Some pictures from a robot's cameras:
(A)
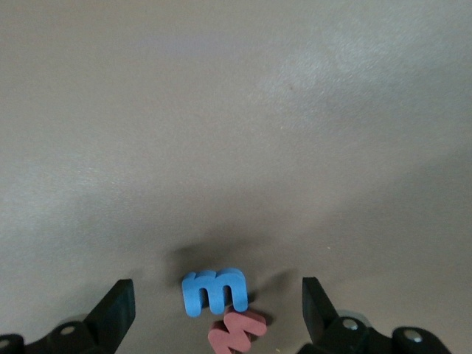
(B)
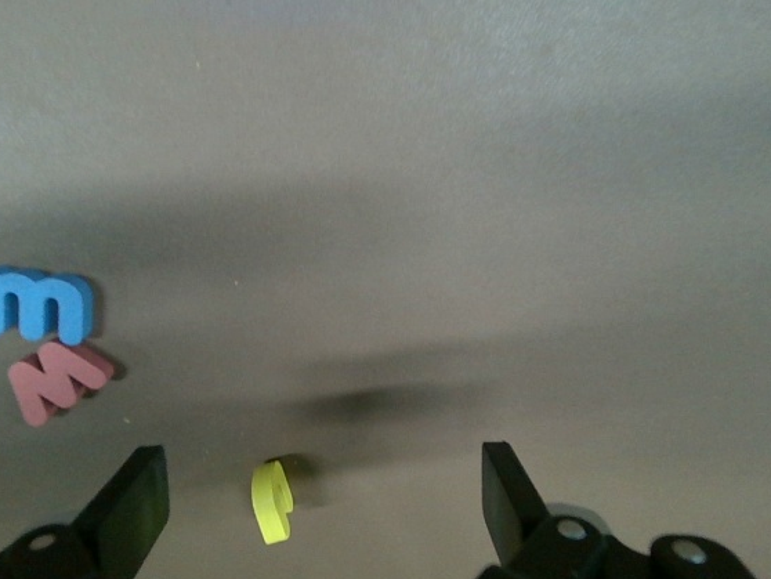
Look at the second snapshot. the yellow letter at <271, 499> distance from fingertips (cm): 4.3
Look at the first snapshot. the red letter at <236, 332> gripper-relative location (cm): right 1.0; down 3.1; back 0.2
